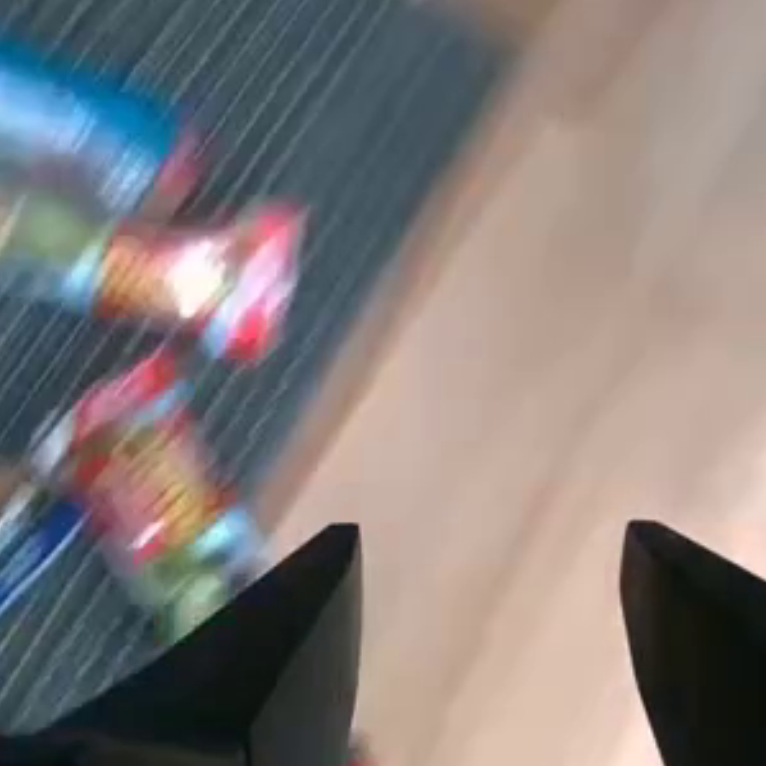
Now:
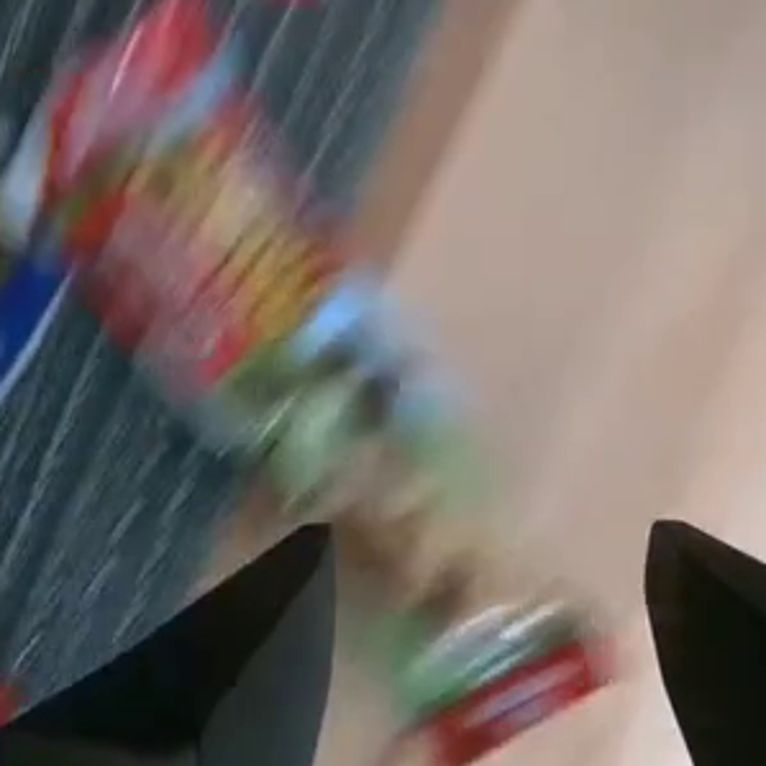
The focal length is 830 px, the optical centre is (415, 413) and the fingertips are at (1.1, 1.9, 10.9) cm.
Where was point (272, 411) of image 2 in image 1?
[174, 586]
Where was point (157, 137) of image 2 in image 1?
[134, 424]
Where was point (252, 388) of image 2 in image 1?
[165, 573]
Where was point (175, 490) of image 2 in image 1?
[122, 648]
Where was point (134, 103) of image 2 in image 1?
[123, 406]
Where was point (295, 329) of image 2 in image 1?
[195, 540]
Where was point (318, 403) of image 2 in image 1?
[200, 584]
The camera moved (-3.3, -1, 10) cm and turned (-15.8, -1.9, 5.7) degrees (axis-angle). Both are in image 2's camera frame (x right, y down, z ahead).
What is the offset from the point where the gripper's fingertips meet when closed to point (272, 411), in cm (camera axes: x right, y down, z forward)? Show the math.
Match in image 1: (174, 586)
Lens distortion: small
Without the rotation = (174, 586) rotated by (15.8, 1.9, -5.7) degrees = (215, 375)
Disparity in x = 215 - 272 = -57 px
Pixels from centre = 215 - 415 = -200 px
Depth = (focal length · move right - pixels from centre · move ahead) / disparity = (830 · (-3.3) - (-200) · 10) / (-57) = (-2739 - (-2000)) / (-57) = -739 / (-57) = 13.0 cm
Right of the camera = (x - centre x) · depth / focal length = (272 - 415) · 13.0 / 830 = -2.2 cm
Down from the camera = (y - centre y) · depth / focal length = (411 - 413) · 13.0 / 830 = 0.0 cm
Offset = (right, down, depth) - fingertips = (-2.2, 0.0, 13.0) - (1.1, 1.9, 10.9) = (-3.3, -1.9, 2.1) cm
Between the fingers? no
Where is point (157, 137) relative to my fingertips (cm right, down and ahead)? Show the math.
Match in image 1: (134, 424)
Lens distortion: small
Without the rotation = (134, 424) rotated by (15.8, 1.9, -5.7) degrees = (147, 219)
Disparity in y = 219 - 137 = 82 px
Pixels from centre = 219 - 413 = -194 px
Depth = (focal length · move down - pixels from centre · move ahead) / disparity = (830 · (-1) - (-194) · 10) / 82 = (-830 - (-1940)) / 82 = 1110 / 82 = 13.5 cm
Right of the camera = (x - centre x) · depth / focal length = (157 - 415) · 13.5 / 830 = -4.2 cm
Down from the camera = (y - centre y) · depth / focal length = (137 - 413) · 13.5 / 830 = -4.5 cm
Offset = (right, down, depth) - fingertips = (-4.2, -4.5, 13.5) - (1.1, 1.9, 10.9) = (-5.3, -6.4, 2.6) cm
Between the fingers? no
